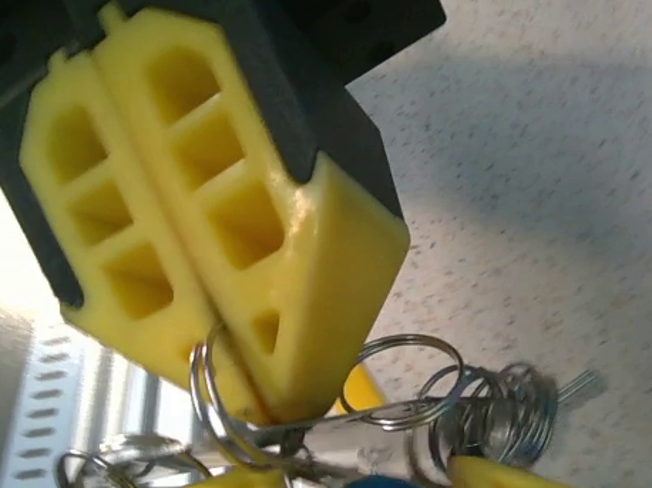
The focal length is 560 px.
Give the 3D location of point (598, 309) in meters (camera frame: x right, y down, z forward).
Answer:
(0.131, 0.031, 0.258)

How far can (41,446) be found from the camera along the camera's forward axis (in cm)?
30.4

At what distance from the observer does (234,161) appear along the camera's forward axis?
0.086 m

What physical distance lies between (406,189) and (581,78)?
0.128 meters

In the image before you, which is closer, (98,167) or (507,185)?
(98,167)

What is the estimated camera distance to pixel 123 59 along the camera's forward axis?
0.285ft

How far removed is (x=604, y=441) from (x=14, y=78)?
0.798 ft

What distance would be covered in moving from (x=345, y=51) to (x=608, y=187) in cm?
21.7

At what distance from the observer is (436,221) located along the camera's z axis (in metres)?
0.310

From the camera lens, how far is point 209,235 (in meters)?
0.082

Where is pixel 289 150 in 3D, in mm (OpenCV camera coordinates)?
(-5, -13, 78)

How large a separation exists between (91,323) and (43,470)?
0.258 meters

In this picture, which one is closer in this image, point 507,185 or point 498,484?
point 498,484

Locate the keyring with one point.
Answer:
(397, 360)

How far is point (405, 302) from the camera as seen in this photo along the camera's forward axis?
28.9 centimetres

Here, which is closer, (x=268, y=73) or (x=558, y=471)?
(x=268, y=73)

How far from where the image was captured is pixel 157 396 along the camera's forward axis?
30.1 cm

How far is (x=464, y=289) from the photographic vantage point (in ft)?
0.929
